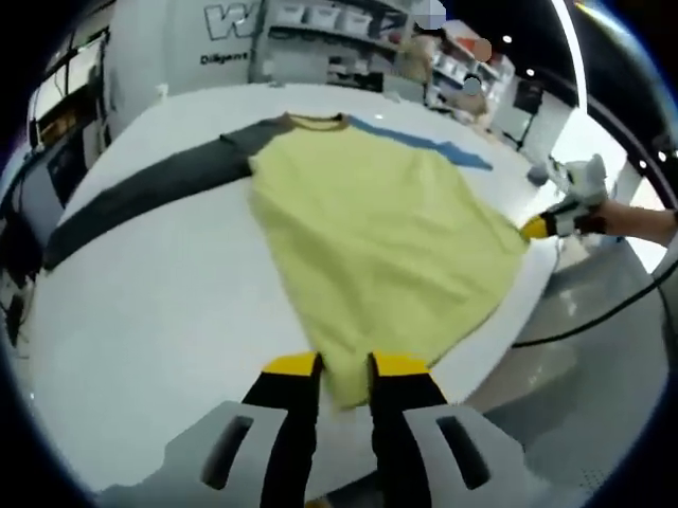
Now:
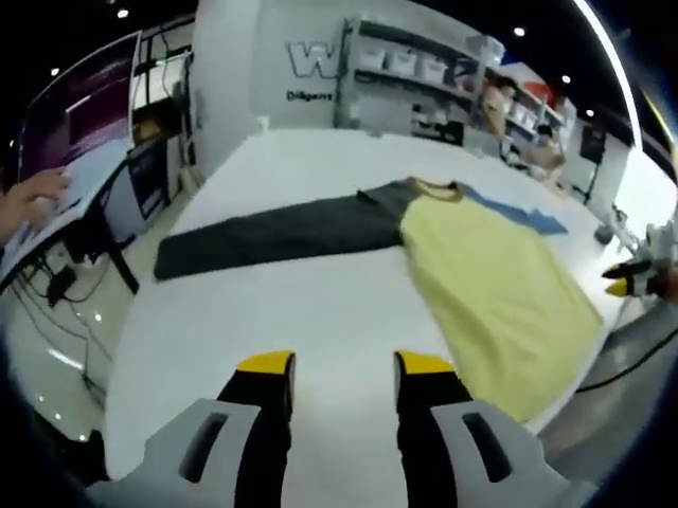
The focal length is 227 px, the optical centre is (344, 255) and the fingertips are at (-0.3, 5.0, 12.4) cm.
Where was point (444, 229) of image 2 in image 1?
[309, 155]
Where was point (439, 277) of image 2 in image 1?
[280, 200]
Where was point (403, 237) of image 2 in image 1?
[250, 168]
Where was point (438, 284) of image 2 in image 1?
[279, 210]
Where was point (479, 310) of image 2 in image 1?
[335, 232]
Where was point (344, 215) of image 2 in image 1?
[192, 158]
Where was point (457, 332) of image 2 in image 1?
[293, 256]
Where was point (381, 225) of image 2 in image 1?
[232, 161]
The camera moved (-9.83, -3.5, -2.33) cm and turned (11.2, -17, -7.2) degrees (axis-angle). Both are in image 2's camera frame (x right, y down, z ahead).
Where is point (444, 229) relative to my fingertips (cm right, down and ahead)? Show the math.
In image 1: (309, 155)
Lens distortion: too large to triangulate
Depth ≈ 31.8 cm
Right of the camera ≈ 15.1 cm
Down from the camera ≈ -4.0 cm
From the fingertips = (right, down, depth) − fingertips = (15.1, -4.0, 31.8) − (-0.3, 5.0, 12.4) = (15.4, -9.0, 19.4) cm
Would the fingertips close on that exact spot? no
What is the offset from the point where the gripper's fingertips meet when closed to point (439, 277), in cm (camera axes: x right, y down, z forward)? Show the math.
In image 1: (280, 200)
Lens distortion: too large to triangulate
Depth ≈ 23.5 cm
Right of the camera ≈ 10.5 cm
Down from the camera ≈ 2.5 cm
From the fingertips = (right, down, depth) − fingertips = (10.5, 2.5, 23.5) − (-0.3, 5.0, 12.4) = (10.8, -2.5, 11.1) cm
Would the fingertips close on that exact spot? no
